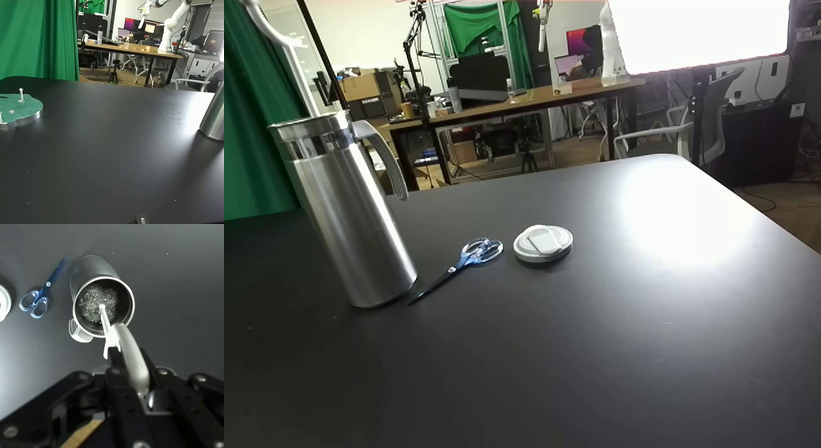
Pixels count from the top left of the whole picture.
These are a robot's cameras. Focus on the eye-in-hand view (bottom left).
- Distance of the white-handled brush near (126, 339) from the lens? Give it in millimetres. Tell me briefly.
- The camera is separated from the white-handled brush near (126, 339) by 161 millimetres.
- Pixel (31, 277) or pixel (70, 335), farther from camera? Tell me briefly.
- Of pixel (31, 277) and pixel (70, 335), the more remote from the camera is pixel (70, 335).
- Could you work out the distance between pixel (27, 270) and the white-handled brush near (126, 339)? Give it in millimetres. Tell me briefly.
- A straight line from pixel (27, 270) to the white-handled brush near (126, 339) would be 407 millimetres long.
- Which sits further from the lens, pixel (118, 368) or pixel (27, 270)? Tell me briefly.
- Of the two, pixel (27, 270) and pixel (118, 368), the farther is pixel (27, 270).
